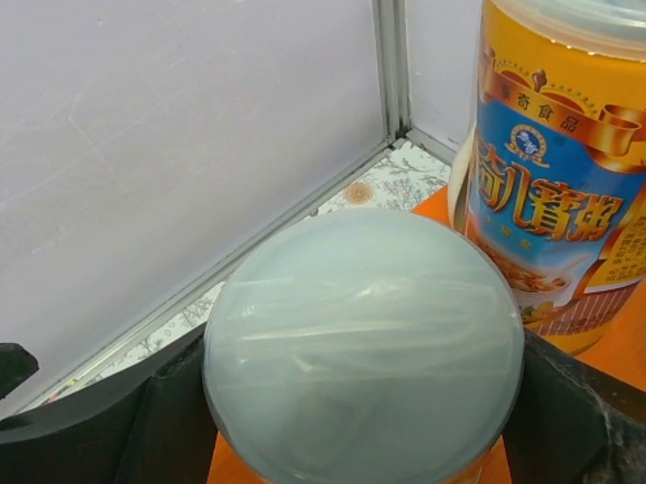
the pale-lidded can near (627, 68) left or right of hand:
Right.
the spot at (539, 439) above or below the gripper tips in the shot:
Below.
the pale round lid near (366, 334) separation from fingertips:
4 cm.
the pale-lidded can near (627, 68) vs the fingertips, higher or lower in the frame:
Higher.
